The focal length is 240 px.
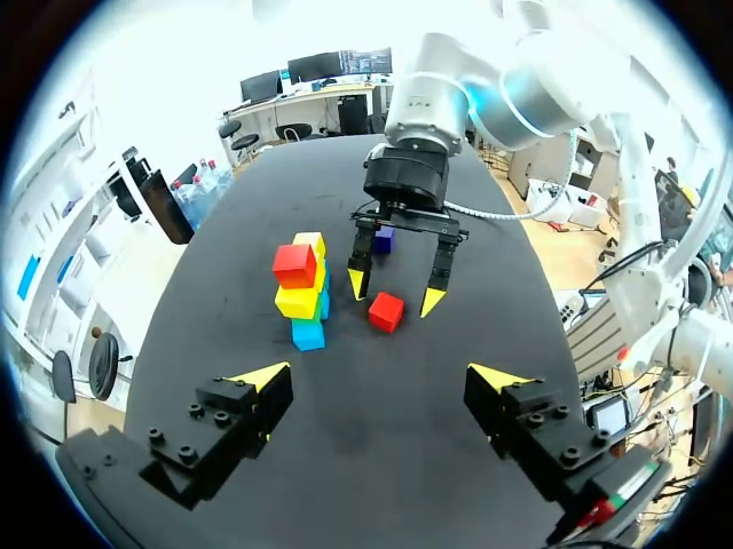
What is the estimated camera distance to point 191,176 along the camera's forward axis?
5.639 feet

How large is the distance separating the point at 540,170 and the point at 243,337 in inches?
83.78

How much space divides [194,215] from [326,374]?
2001mm

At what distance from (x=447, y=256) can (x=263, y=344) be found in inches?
9.61

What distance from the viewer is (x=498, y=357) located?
251 mm

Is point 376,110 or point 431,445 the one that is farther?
point 376,110

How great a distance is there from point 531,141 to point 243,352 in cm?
41.3

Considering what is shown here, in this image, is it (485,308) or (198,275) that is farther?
(198,275)

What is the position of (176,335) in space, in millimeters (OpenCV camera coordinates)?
(-320, 89, 277)

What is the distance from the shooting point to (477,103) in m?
0.19

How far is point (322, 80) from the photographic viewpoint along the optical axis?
195.5cm

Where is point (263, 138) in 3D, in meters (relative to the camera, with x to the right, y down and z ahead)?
(-1.622, -2.011, 2.737)

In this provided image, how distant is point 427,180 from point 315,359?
0.22 m

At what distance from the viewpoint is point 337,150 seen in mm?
607

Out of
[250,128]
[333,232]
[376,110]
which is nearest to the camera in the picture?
[333,232]

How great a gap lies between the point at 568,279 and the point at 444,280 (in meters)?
1.54

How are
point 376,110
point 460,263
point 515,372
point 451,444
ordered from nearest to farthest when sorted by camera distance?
point 451,444
point 515,372
point 460,263
point 376,110

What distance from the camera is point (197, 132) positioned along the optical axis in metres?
1.67

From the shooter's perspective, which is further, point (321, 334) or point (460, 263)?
point (460, 263)

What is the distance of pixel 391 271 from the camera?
0.34m

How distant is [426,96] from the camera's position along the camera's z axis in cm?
19.9

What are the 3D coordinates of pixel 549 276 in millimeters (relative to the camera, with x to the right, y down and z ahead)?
(1091, -22, 1254)

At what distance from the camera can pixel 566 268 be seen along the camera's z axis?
1.28 meters
